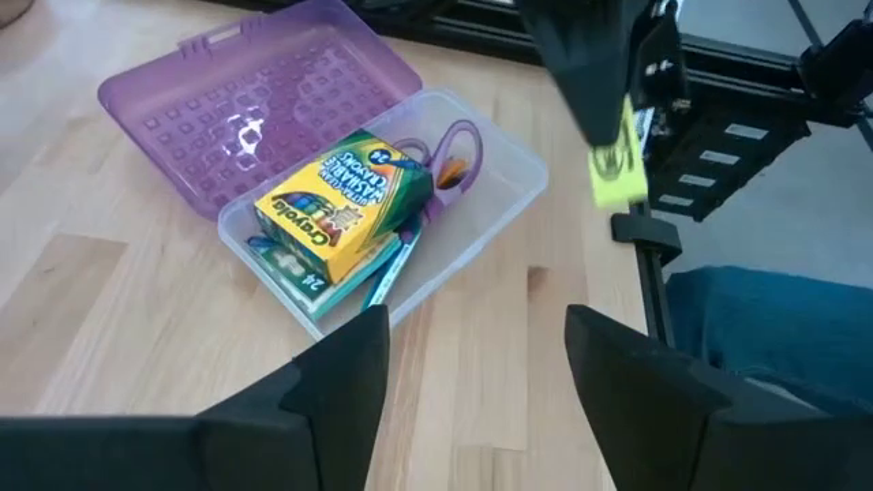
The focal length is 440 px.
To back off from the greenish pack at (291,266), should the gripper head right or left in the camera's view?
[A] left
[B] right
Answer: [B] right
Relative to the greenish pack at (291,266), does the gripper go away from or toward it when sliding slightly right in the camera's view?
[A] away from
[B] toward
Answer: [A] away from
